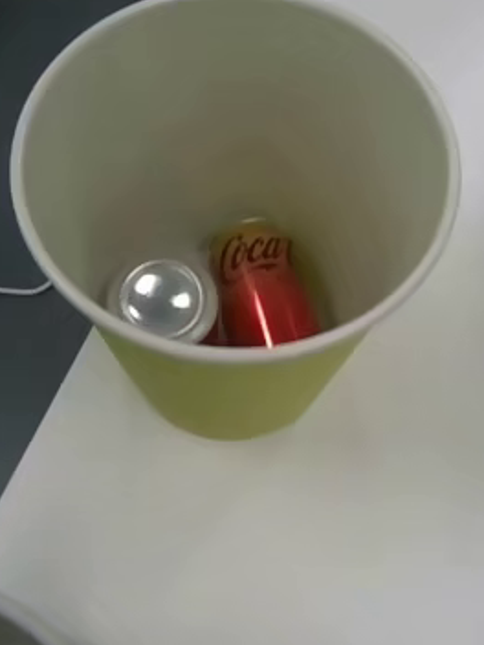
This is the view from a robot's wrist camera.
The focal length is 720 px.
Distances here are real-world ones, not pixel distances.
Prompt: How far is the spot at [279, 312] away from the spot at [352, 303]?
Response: 5.0cm.

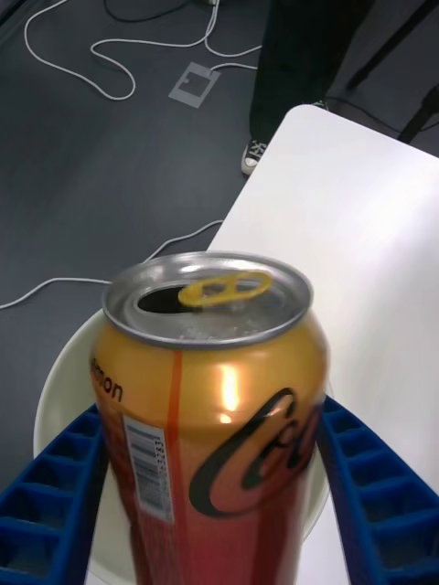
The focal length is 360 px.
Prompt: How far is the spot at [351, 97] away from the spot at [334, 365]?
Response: 155.7cm.

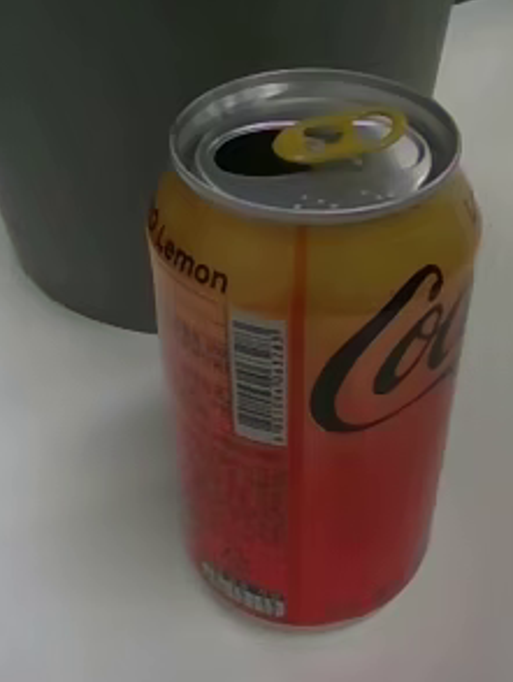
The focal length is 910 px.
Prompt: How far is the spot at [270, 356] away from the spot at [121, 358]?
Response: 15.3cm.

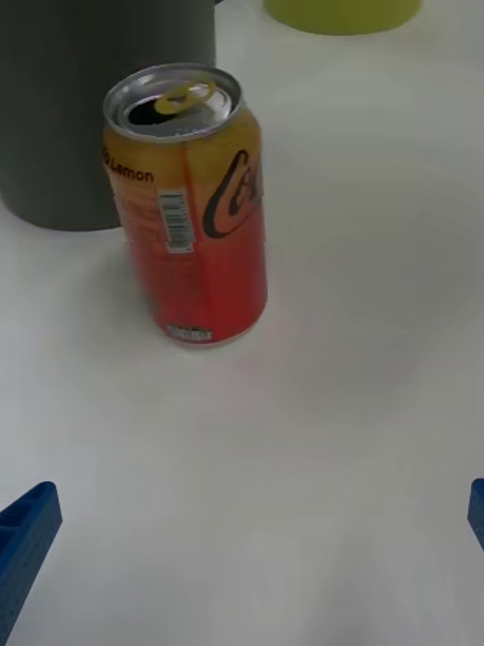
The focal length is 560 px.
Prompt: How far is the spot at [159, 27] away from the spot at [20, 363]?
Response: 18.5cm.

